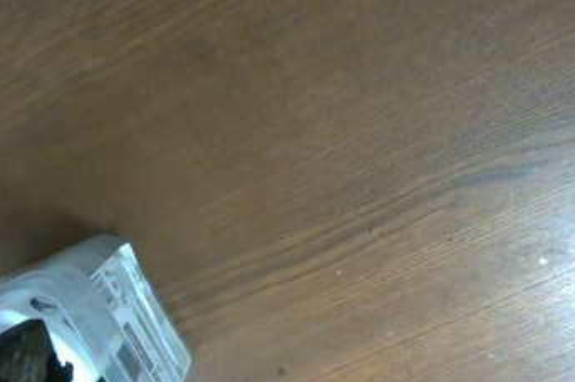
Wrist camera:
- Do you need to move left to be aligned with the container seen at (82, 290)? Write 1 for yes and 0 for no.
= 1
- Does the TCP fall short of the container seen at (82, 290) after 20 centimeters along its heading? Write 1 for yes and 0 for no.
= 0
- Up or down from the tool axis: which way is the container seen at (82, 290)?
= down
